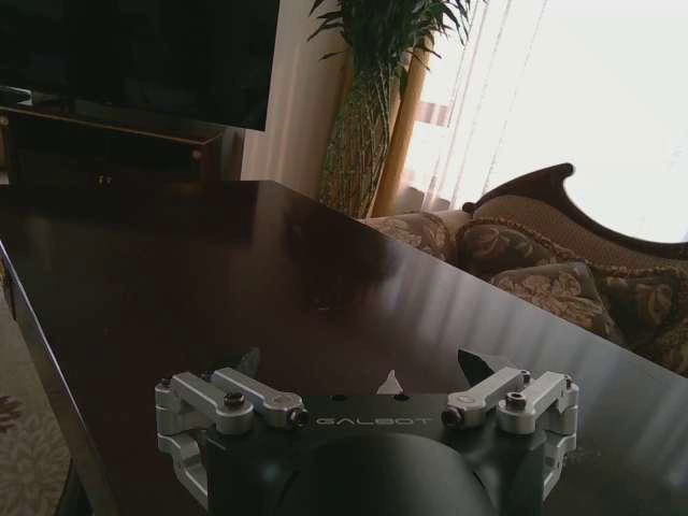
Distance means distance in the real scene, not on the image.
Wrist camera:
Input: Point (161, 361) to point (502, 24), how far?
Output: ~248 cm
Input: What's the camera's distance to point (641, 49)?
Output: ~178 cm
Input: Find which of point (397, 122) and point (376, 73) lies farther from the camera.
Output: Point (397, 122)
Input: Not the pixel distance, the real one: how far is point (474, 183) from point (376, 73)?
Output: ~88 cm
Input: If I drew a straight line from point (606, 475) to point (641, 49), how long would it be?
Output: ~216 cm
